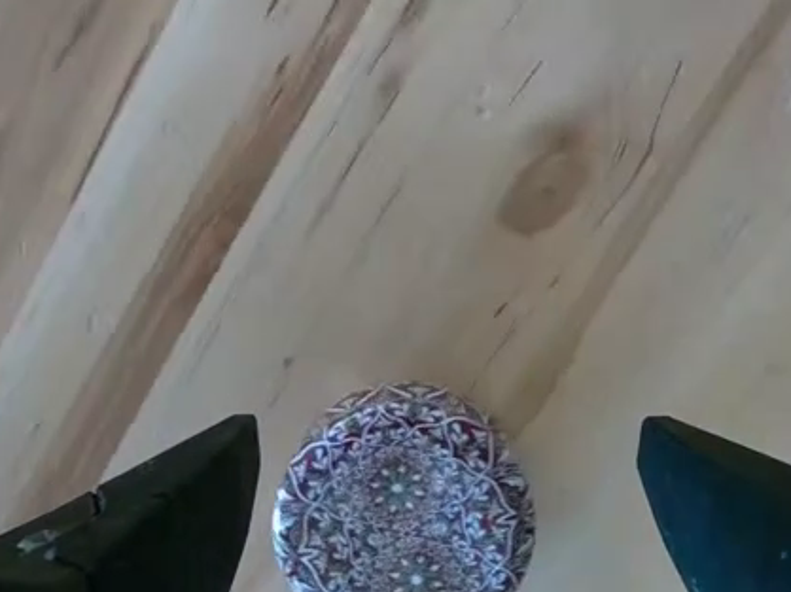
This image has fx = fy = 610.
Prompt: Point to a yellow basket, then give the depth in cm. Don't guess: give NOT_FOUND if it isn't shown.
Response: NOT_FOUND

